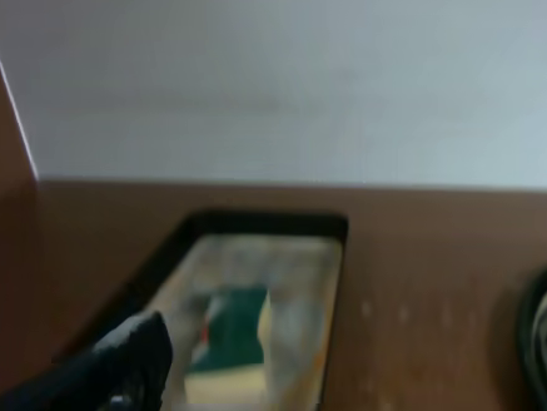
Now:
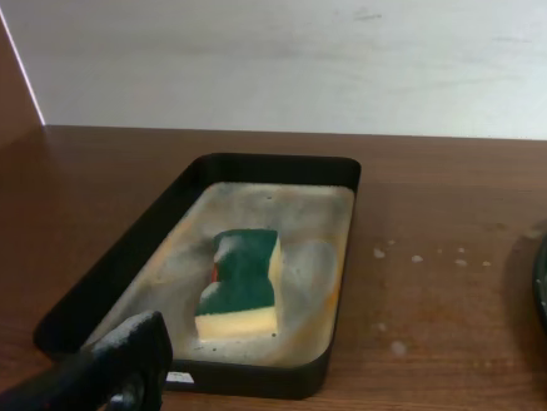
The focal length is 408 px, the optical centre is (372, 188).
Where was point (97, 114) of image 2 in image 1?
[90, 165]
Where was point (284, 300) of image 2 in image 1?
[273, 358]
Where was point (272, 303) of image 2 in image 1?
[261, 362]
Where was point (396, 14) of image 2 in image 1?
[382, 73]
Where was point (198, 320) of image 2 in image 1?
[187, 381]
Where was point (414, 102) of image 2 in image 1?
[401, 153]
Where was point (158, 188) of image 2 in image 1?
[149, 241]
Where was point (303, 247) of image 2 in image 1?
[292, 303]
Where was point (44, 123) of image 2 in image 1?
[36, 174]
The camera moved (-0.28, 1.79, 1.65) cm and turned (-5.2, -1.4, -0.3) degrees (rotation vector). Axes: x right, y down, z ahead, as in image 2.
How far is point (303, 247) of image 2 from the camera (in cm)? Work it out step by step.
In image 1: (292, 303)
Lens distortion: small
Without the rotation = (292, 303) rotated by (5.2, 1.4, 0.3) degrees = (303, 263)
Shift in y = 263 - 247 = 16 px
Pixels from centre = 263 - 188 = 75 px
Depth = (focal length * move down - pixels from centre * move ahead) / shift = (408 * 1.79 - 75 * 1.65) / 16 = (730.32 - 123.75) / 16 = 606.57 / 16 = 37.9 cm
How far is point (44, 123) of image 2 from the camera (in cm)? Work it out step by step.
In image 1: (36, 174)
Lens distortion: small
Without the rotation = (36, 174) rotated by (5.2, 1.4, 0.3) degrees = (50, 136)
Shift in y = 136 - 123 = 13 px
Pixels from centre = 136 - 188 = -52 px
Depth = (focal length * move down - pixels from centre * move ahead) / shift = (408 * 1.79 - (-52) * 1.65) / 13 = (730.32 - (-85.8)) / 13 = 816.12 / 13 = 62.8 cm
